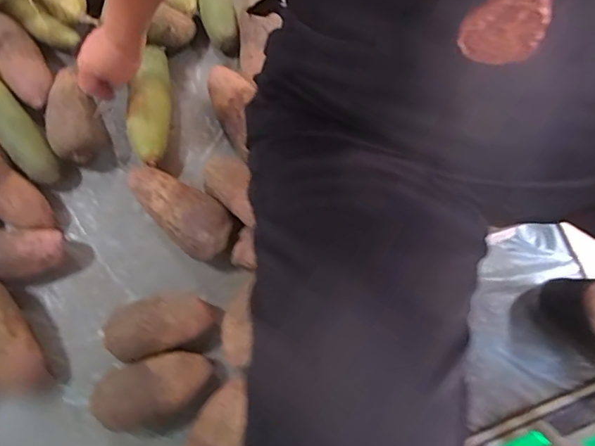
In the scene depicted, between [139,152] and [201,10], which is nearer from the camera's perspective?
[139,152]

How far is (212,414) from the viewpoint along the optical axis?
0.54m

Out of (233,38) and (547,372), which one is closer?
(547,372)

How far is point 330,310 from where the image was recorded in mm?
283

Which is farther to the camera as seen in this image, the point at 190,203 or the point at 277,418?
the point at 190,203

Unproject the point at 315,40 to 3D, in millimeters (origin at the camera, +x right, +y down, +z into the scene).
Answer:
(11, -125, 339)

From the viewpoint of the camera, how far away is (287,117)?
0.36 metres

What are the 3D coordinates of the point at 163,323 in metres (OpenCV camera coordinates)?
(-0.161, 0.121, 0.558)

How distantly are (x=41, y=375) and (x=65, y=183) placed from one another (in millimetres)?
268

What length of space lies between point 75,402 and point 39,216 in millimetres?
257

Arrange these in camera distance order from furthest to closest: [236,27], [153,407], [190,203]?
[236,27], [190,203], [153,407]

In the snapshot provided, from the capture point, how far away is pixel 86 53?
54.9 centimetres

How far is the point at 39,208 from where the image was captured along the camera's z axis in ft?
2.07

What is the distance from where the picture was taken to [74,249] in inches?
25.44

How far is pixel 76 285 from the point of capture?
63.9 cm

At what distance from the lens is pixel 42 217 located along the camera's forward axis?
2.086 feet

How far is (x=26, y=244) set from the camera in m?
0.59

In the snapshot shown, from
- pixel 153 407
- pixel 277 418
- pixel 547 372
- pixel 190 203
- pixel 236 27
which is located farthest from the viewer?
pixel 236 27

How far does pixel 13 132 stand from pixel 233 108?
1.012ft

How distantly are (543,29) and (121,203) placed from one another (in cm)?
57.9

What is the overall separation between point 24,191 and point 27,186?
0.01m

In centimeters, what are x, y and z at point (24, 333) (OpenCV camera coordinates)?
(-34.5, 14.0, 57.0)

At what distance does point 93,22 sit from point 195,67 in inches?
6.32
